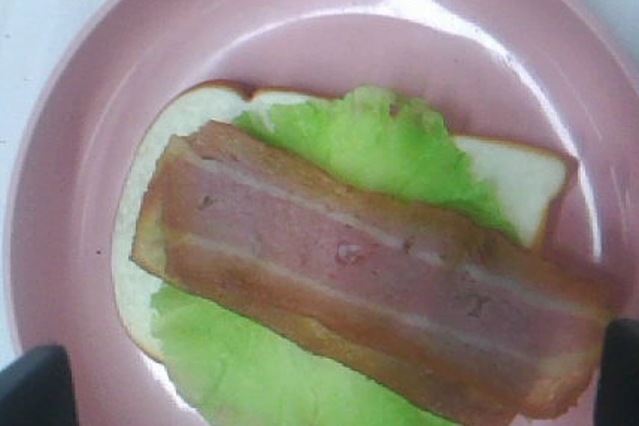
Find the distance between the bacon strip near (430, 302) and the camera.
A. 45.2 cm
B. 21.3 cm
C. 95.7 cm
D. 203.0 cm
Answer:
B.
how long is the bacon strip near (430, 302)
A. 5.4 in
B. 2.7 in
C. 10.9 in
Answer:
A.
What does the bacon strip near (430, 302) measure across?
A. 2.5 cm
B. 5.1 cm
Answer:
B.
